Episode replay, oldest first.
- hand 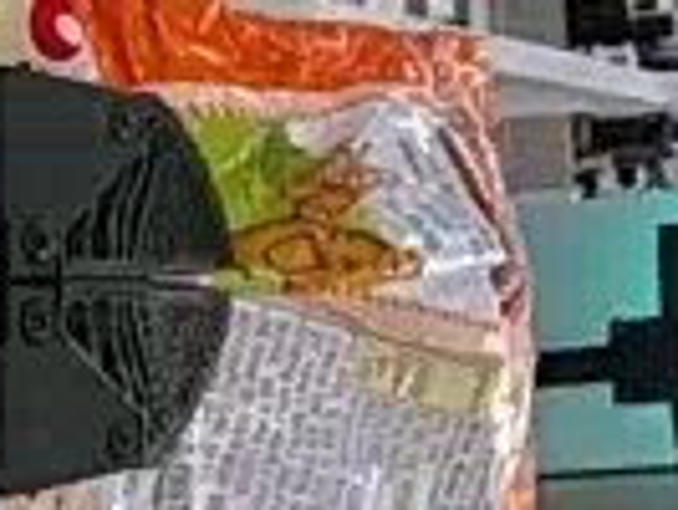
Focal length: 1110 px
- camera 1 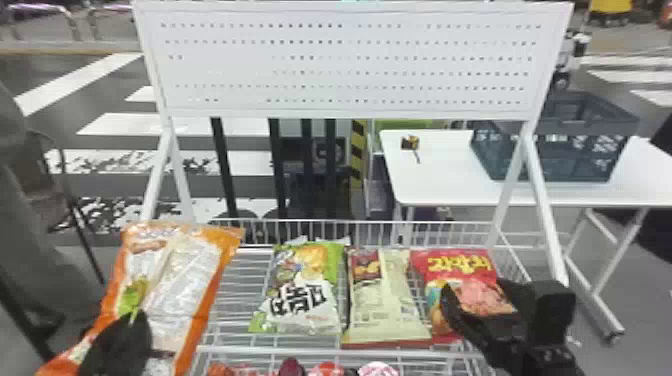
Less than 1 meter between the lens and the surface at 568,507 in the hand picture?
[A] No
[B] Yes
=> A
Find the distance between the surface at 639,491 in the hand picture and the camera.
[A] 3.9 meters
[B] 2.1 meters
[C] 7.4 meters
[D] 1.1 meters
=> B
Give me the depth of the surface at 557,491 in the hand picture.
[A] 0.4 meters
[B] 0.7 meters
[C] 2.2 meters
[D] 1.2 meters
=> C
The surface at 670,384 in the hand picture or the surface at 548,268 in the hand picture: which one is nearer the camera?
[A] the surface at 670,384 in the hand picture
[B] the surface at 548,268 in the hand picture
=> A
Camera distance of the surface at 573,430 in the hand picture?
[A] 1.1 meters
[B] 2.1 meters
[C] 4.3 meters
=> B
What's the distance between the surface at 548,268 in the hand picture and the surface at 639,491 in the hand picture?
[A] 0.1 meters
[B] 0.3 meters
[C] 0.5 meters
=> C
